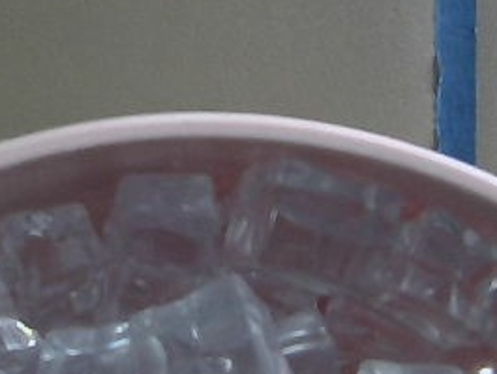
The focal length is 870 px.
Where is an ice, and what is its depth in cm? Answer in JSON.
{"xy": [164, 218], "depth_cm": 17.5}
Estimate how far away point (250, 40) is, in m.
0.224
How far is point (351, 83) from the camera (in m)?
0.223
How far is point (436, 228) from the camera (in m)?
0.153
